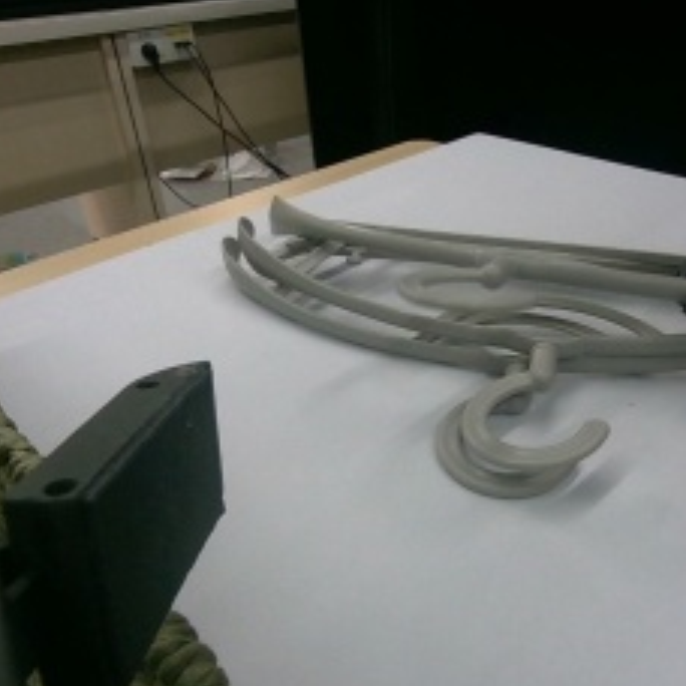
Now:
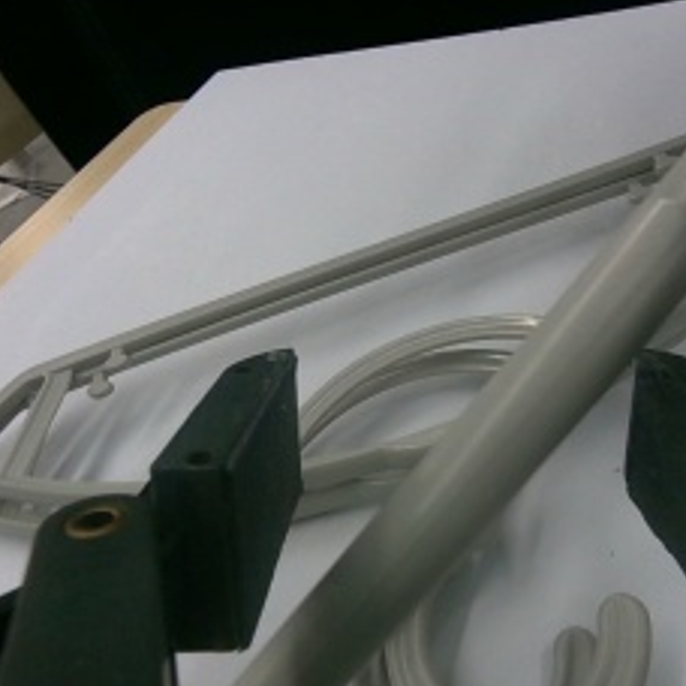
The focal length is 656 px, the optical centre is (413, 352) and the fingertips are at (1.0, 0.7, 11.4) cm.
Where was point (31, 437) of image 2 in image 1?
[306, 266]
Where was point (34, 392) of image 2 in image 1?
[314, 246]
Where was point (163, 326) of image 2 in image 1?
[402, 241]
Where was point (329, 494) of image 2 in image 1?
[459, 348]
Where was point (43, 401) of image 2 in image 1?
[319, 253]
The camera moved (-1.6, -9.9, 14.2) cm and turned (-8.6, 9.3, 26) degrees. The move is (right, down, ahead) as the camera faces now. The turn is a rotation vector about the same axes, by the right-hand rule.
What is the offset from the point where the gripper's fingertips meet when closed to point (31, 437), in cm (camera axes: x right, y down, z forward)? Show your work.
Match in image 1: (306, 266)
Lens distortion: small
With the camera's turn undone = (306, 266) rotated by (8.6, -9.3, -26) degrees = (139, 246)
Shift in y = 246 - 437 = -191 px
Pixels from centre = 246 - 352 = -106 px
Depth = (focal length · move down - pixels from centre · move ahead) / shift = (656 · (-9.9) - (-106) · 14.2) / (-191) = (-6494.4 - (-1505.2)) / (-191) = -4989.2 / (-191) = 26.1 cm
Right of the camera = (x - centre x) · depth / focal length = (31 - 413) · 26.1 / 656 = -15.2 cm
Down from the camera = (y - centre y) · depth / focal length = (437 - 352) · 26.1 / 656 = 3.4 cm
Offset = (right, down, depth) - fingertips = (-15.2, 3.4, 26.1) - (1.0, 0.7, 11.4) = (-16.2, 2.7, 14.7) cm
If I closed now, would that point be between the fingertips? no
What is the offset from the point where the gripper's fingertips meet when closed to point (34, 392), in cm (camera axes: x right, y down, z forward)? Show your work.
Match in image 1: (314, 246)
Lens distortion: small
With the camera's turn undone = (314, 246) rotated by (8.6, -9.3, -26) degrees = (137, 222)
Shift in y = 222 - 392 = -170 px
Pixels from centre = 222 - 352 = -130 px
Depth = (focal length · move down - pixels from centre · move ahead) / shift = (656 · (-9.9) - (-130) · 14.2) / (-170) = (-6494.4 - (-1846)) / (-170) = -4648.4 / (-170) = 27.3 cm
Right of the camera = (x - centre x) · depth / focal length = (34 - 413) · 27.3 / 656 = -15.8 cm
Down from the camera = (y - centre y) · depth / focal length = (392 - 352) · 27.3 / 656 = 1.7 cm
Offset = (right, down, depth) - fingertips = (-15.8, 1.7, 27.3) - (1.0, 0.7, 11.4) = (-16.8, 1.0, 15.9) cm
If I closed now, would that point be between the fingertips? no
